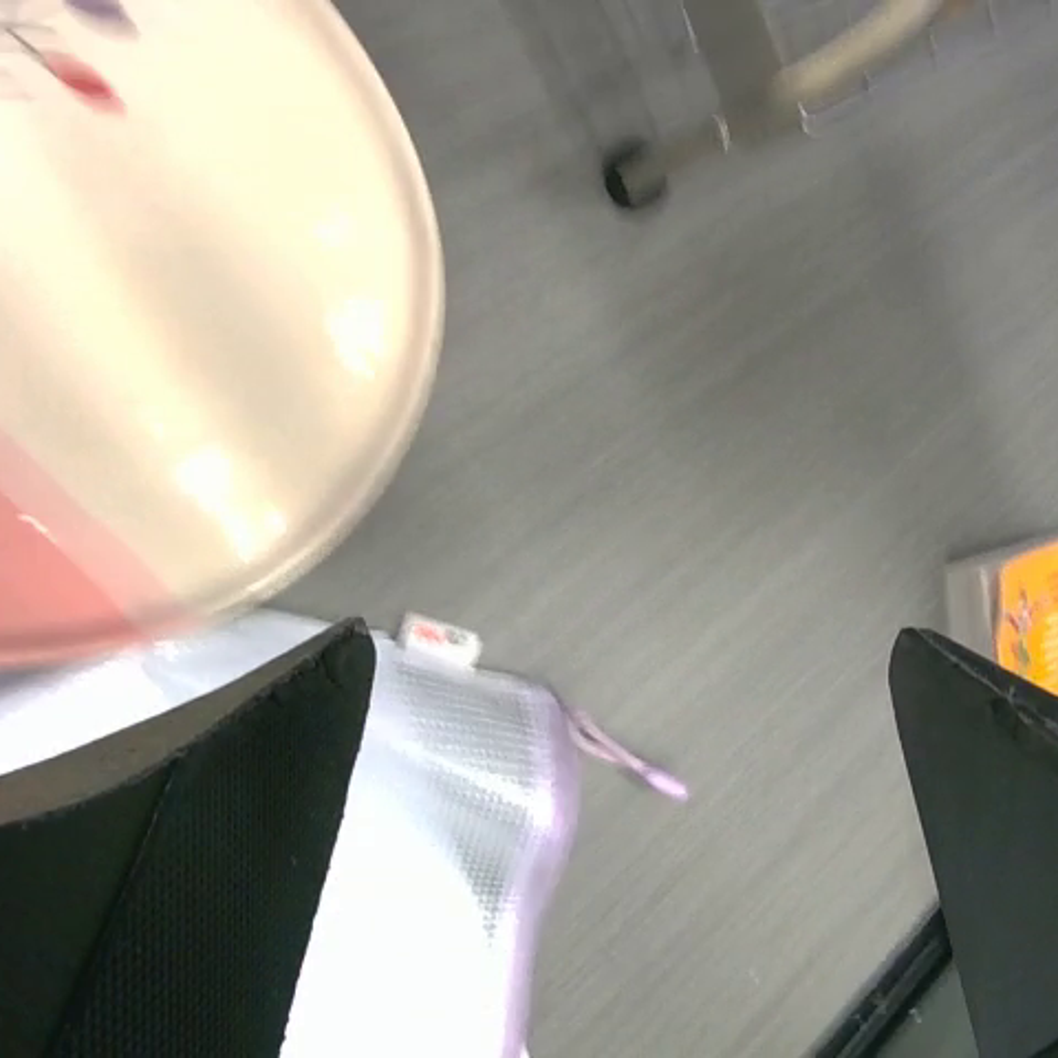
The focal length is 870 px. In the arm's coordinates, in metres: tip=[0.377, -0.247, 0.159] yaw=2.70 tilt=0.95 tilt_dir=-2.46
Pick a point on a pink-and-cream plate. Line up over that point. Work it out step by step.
Pink-and-cream plate: pixel (199, 247)
Spot straight below the gripper: (398, 570)
Error right in the picture ≈ -0.056 m
Error up in the picture ≈ 0.092 m
Picture right, in the arm's axes = (cos(yaw), sin(yaw)) = (cos(2.70), sin(2.70)) = (-0.904, 0.427)
Picture up, in the arm's axes = (-sin(yaw), cos(yaw)) = (-0.427, -0.904)
Move = error right * picture right + error up * picture up = -0.056 * (-0.904, 0.427) + 0.092 * (-0.427, -0.904) = (0.011, -0.107) m
Goal = tip + move = (0.377, -0.247) + (0.011, -0.107) = (0.388, -0.354) m
Length of the move = sqrt(0.011^2 + (-0.107)^2) = 0.108 m
Lined up already (within 0.02 m)? 0.108 >= 0.02, so no
